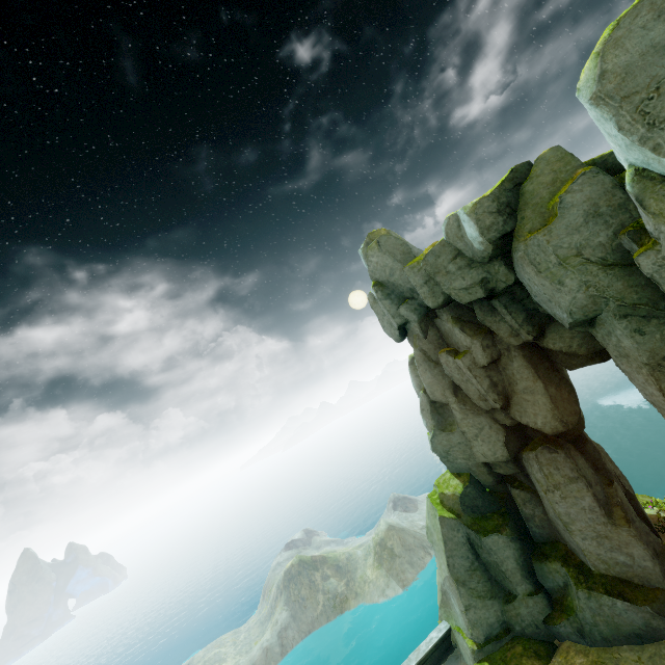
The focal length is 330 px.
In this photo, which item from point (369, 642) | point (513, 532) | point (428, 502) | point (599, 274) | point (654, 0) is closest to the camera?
point (654, 0)

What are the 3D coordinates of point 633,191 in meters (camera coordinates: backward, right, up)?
(-6.96, 6.29, 2.95)

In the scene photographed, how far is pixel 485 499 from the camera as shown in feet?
55.8

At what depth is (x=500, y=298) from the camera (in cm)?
1245

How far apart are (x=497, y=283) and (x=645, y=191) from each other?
18.1ft

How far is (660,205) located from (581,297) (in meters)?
2.73

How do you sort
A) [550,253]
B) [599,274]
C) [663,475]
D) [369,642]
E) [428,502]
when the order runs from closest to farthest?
[599,274]
[550,253]
[428,502]
[369,642]
[663,475]

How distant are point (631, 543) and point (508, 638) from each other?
672 centimetres

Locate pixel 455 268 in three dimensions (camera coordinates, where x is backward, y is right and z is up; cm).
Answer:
(-1302, 482, 250)

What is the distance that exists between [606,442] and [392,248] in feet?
247

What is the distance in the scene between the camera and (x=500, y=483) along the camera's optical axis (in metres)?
17.3

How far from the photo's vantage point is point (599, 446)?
56.4 feet

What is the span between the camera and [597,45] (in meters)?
6.57

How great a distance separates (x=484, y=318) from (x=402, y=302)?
4.68 metres

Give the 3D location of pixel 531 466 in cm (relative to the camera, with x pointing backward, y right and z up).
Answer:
(-1499, 897, -602)

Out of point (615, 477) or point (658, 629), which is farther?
point (615, 477)

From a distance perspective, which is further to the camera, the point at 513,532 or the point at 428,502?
the point at 428,502

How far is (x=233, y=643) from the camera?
159 feet

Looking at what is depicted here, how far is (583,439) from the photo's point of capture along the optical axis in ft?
48.6

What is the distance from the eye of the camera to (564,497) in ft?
45.8

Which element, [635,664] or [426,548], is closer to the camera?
[635,664]

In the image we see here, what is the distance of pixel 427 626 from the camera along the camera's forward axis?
36.8 m

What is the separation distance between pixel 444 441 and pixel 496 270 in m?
9.77
